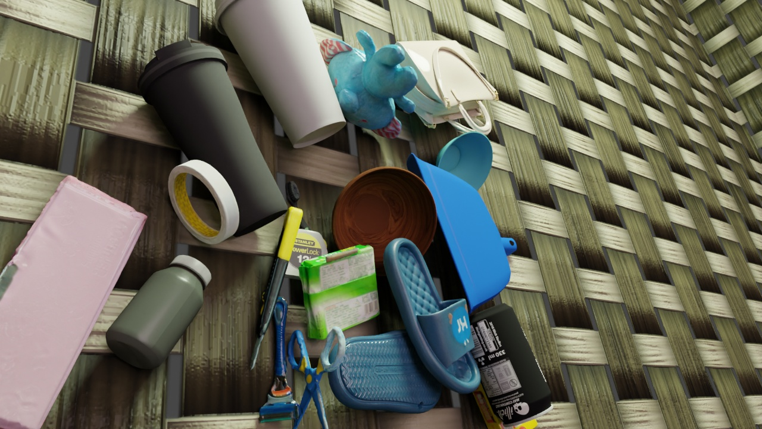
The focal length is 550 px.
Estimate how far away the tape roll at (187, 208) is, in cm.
59.9
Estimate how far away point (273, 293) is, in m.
0.620
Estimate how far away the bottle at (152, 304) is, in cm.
54.1
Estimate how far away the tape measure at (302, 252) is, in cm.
68.2
